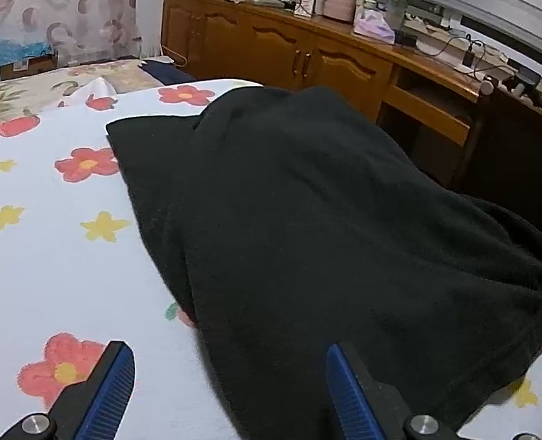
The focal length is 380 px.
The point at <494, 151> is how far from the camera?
0.70 m
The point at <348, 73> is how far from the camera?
1.30 m
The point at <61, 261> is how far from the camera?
0.19 m
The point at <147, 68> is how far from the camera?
1.30 m
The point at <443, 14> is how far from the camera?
1.37 m
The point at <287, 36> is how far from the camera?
1.43 m
